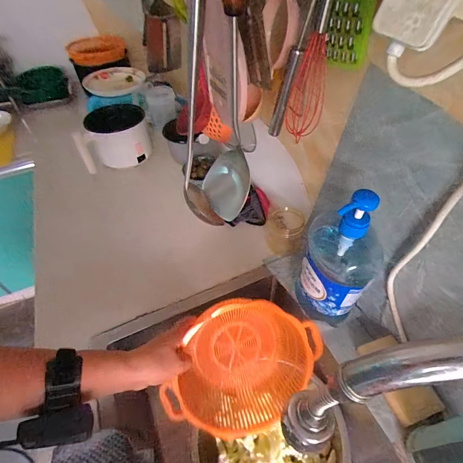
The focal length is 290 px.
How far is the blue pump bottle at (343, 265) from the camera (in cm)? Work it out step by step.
Endpoints: (362, 188), (329, 325)
Physical size ≈ 21.3 cm
Apparent size = sqrt((362 - 329)^2 + (325 - 188)^2) = 141 px
Distance = focal length * physical size / apparent size = 290 * 21.3 / 141 = 43.8 cm
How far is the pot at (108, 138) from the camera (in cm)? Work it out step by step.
Endpoints: (74, 143), (148, 127)
Physical size ≈ 22.3 cm
Apparent size = sqrt((148 - 74)^2 + (143 - 127)^2) = 76 px
Distance = focal length * physical size / apparent size = 290 * 22.3 / 76 = 85.1 cm
